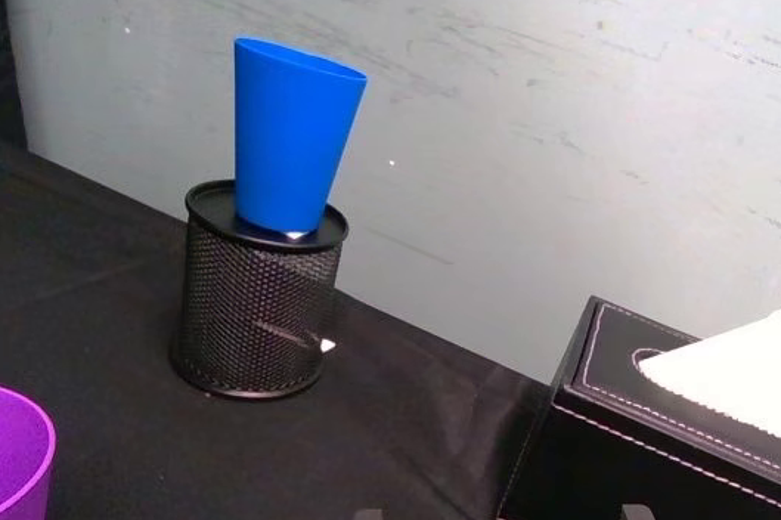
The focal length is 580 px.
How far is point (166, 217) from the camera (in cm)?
48.1
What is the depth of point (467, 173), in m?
0.666
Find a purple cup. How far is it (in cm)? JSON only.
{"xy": [19, 424], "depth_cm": 17.3}
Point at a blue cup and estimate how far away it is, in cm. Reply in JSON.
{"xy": [298, 98], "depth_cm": 25.8}
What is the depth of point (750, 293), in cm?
61.1
